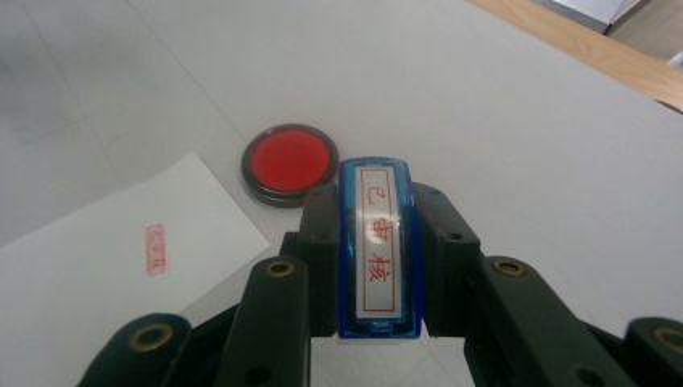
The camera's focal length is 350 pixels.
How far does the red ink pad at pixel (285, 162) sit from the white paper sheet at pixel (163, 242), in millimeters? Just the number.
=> 96
